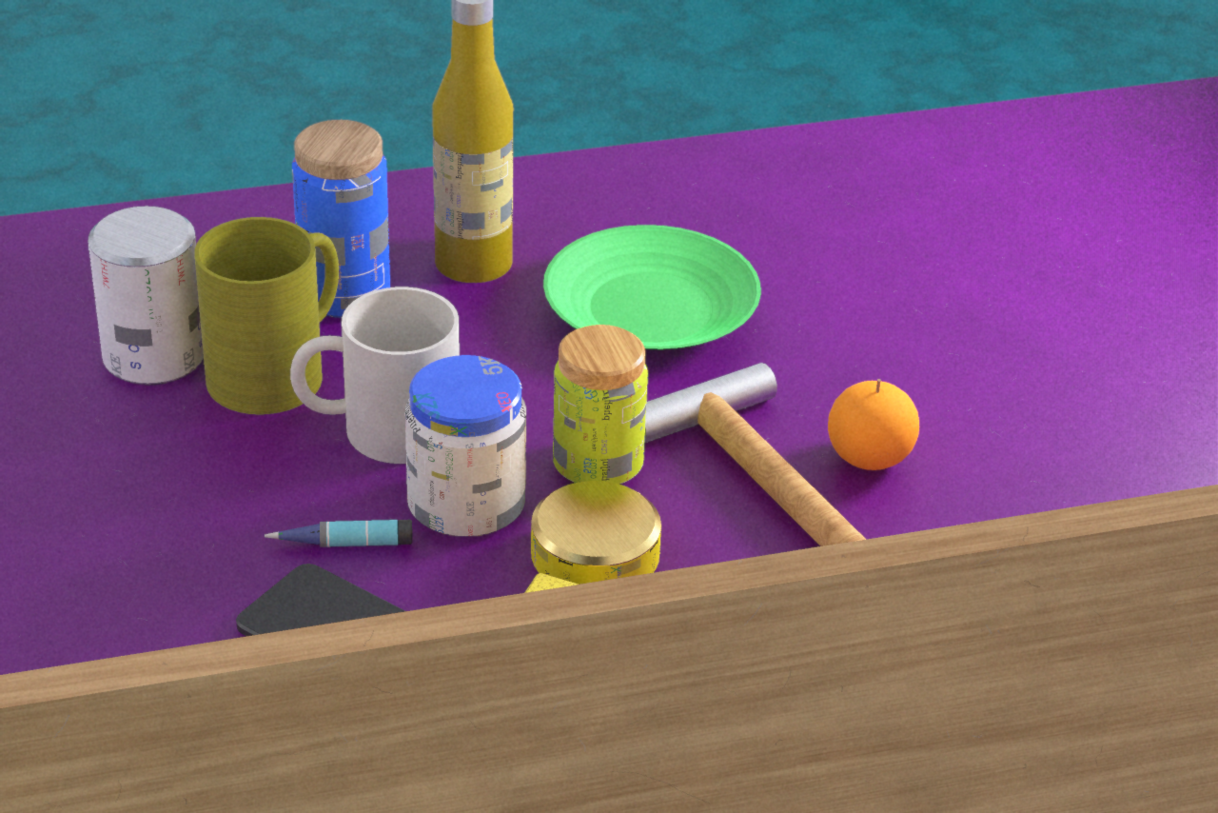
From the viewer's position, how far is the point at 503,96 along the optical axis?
176.8 centimetres

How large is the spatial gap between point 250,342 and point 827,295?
0.454 m

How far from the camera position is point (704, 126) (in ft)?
12.682

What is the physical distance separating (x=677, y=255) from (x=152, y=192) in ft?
6.433

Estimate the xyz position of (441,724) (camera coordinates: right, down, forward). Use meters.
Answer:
(-0.075, 0.141, 1.068)

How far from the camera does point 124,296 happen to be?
167.8 centimetres

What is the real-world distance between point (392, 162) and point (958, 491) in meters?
2.213

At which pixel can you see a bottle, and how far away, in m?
(473, 153), 1.773 m

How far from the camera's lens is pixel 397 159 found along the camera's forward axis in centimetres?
375.7

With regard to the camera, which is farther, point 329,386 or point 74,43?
point 74,43

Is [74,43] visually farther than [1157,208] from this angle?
Yes

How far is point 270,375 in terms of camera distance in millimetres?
1686

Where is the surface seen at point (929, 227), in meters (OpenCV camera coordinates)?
(0.257, -0.144, 1.925)

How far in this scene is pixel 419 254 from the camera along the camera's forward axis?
6.143ft

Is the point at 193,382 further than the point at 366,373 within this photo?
Yes

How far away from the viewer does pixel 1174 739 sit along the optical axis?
121.0 centimetres

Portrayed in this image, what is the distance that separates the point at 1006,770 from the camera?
1190 millimetres

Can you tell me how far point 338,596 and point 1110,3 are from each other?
9.894 ft

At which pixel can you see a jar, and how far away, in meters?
(465, 446), 1.553 meters
